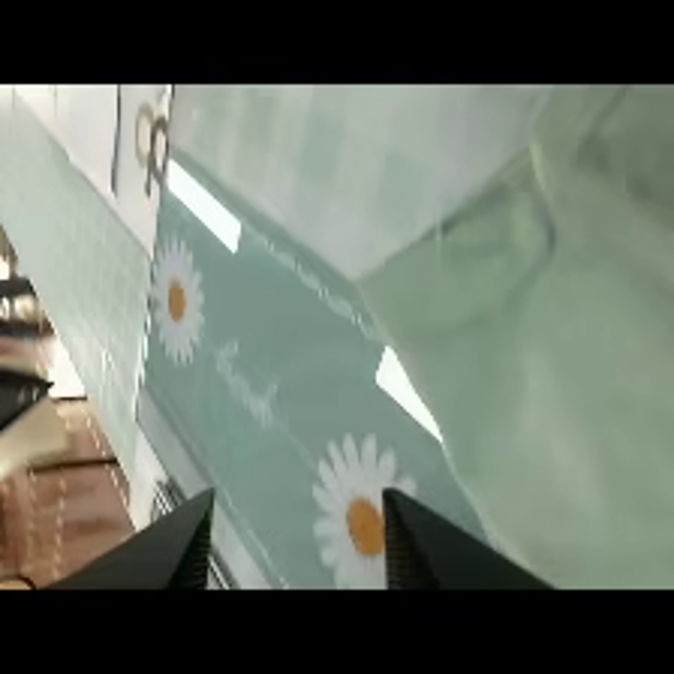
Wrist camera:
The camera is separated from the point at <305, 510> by 20.5 in.
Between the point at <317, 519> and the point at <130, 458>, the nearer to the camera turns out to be the point at <317, 519>.
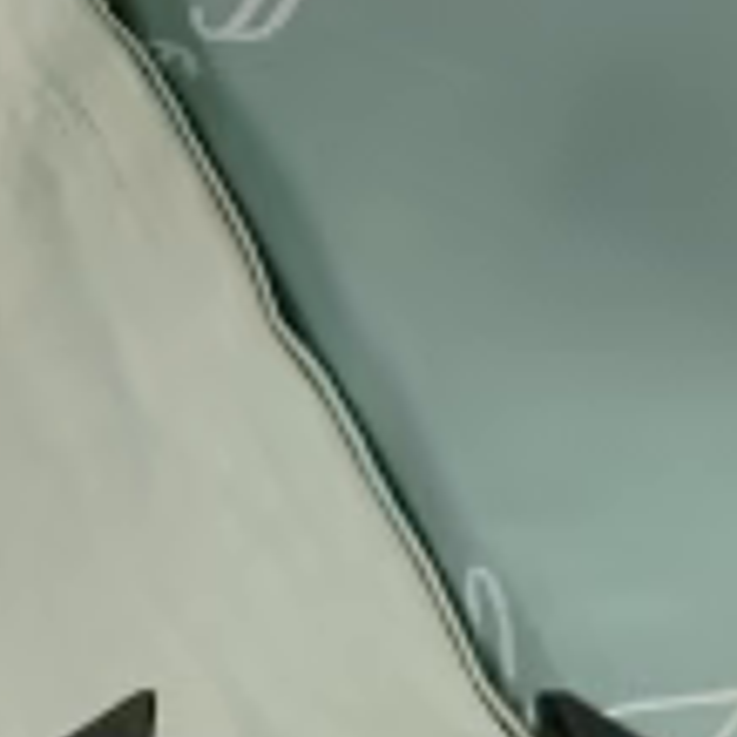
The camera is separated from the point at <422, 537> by 10.2 in.
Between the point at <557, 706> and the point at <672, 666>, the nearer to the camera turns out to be the point at <557, 706>.
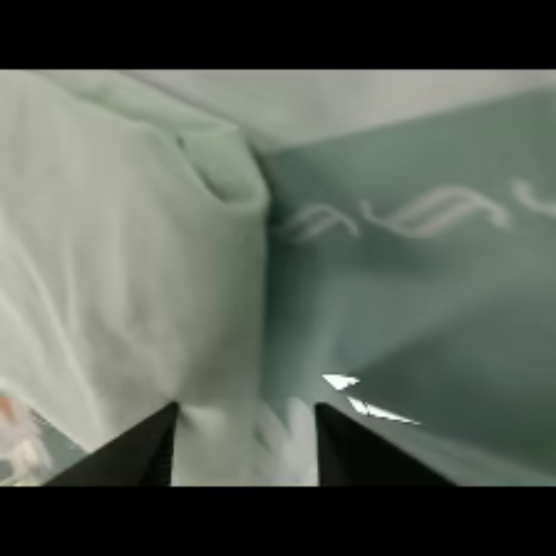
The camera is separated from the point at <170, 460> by 7.2 in.
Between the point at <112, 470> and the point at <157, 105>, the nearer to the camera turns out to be the point at <112, 470>.
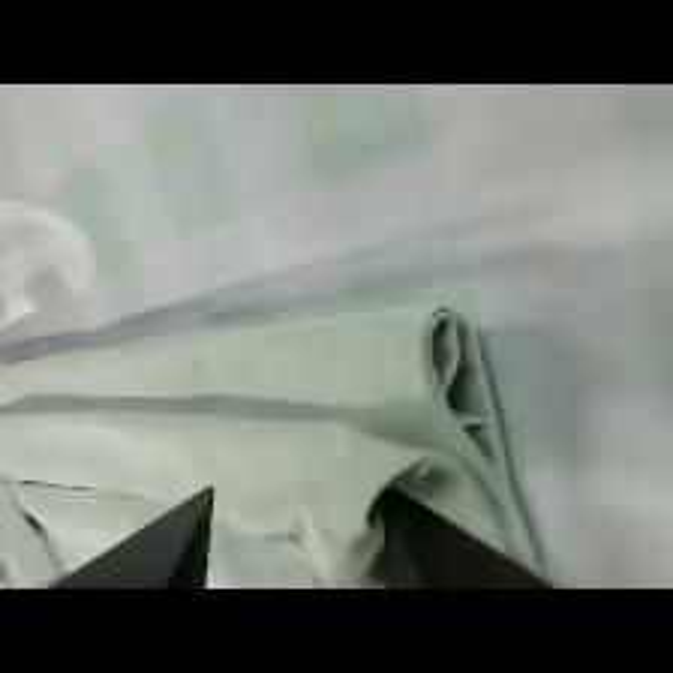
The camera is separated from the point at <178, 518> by 6.6 in.
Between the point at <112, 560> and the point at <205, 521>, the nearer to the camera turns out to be the point at <112, 560>.
